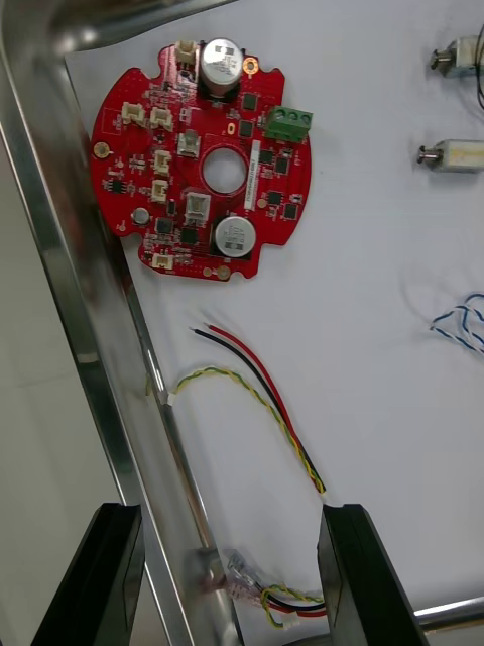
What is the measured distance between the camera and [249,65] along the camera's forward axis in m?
0.160

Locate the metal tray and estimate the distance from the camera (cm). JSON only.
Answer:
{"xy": [88, 333], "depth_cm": 15.3}

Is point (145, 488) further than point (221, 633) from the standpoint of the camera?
No

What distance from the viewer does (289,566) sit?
200mm

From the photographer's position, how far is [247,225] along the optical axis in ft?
0.505

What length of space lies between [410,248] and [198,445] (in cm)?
13.3

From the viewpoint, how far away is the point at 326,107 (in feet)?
0.547

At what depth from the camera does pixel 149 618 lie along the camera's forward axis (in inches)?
8.15

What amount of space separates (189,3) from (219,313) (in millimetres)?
128

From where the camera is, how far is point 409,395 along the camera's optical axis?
7.30 inches

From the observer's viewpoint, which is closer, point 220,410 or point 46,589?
point 220,410

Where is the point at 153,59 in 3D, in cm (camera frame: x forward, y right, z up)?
(16.4, -3.3, 11.0)

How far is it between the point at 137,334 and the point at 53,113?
9.6cm

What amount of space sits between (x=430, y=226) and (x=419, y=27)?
0.264 ft

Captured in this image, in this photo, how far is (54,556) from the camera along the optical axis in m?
0.206

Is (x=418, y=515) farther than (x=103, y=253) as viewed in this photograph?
Yes

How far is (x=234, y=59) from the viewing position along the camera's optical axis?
14.3cm

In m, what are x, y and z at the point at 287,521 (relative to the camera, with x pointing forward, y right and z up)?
(0.196, 0.027, -0.098)
